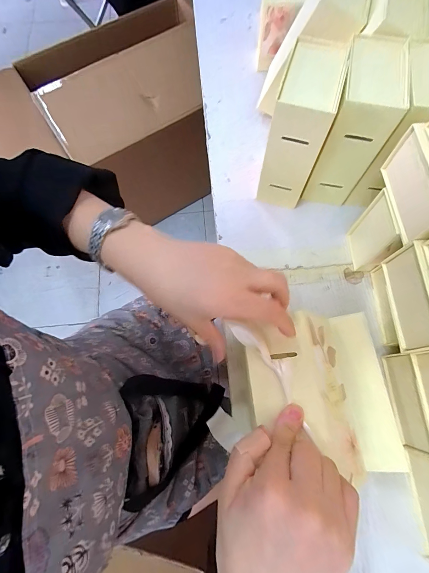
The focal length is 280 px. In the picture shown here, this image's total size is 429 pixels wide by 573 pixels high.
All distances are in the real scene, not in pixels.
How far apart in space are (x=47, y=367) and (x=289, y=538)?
8.14 inches

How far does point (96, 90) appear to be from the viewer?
2.825ft

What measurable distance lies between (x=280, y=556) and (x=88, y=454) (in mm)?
167

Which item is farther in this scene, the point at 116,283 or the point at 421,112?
the point at 116,283

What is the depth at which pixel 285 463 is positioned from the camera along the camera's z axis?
0.642ft

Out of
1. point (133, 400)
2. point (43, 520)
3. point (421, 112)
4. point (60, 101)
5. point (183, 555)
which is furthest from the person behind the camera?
point (60, 101)

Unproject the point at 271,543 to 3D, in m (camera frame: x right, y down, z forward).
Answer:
(0.033, 0.149, 0.164)

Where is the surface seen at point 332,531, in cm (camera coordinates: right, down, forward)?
(7.0, 14.7, 16.9)

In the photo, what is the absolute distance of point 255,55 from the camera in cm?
51.8

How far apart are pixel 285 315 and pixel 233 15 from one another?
66.7 centimetres

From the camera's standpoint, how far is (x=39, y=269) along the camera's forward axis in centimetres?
120.1

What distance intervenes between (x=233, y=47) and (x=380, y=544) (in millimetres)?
785

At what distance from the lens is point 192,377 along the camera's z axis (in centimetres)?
59.2

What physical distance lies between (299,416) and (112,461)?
0.595 ft

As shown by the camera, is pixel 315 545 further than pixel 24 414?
No

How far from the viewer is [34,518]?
0.597ft

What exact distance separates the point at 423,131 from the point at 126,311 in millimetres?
546

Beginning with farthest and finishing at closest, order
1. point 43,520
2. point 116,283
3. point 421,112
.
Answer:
point 116,283, point 421,112, point 43,520

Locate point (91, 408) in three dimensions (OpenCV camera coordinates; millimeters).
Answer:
(-121, 120, 277)

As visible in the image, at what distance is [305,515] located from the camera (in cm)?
16.8

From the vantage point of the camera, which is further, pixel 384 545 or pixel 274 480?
pixel 384 545

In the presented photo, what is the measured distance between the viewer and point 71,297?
121.7cm

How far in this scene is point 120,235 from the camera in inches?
9.30
